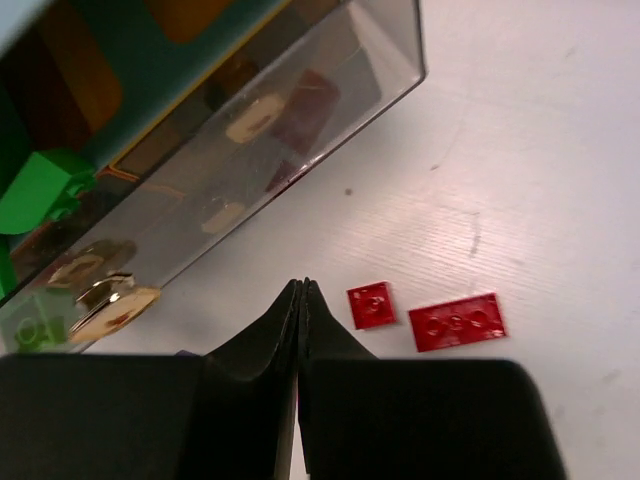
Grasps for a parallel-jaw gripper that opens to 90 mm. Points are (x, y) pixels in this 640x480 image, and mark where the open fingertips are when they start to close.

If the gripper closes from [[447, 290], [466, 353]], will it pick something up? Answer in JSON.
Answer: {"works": true}

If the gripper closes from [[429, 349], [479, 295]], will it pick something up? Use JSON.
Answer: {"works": false, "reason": "too_narrow"}

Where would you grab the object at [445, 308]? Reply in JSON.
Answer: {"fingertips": [[444, 287], [463, 358]]}

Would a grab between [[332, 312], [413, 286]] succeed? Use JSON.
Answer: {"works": true}

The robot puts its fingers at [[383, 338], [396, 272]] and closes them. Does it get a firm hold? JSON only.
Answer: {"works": true}

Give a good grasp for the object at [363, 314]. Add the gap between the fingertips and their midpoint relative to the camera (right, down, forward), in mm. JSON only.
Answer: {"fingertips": [[363, 258], [384, 353]], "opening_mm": 79, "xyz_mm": [44, 48, 321]}

